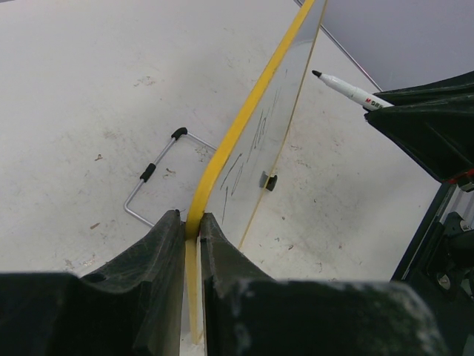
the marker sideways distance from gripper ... right by 13.3 cm
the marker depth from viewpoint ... 24.1 cm
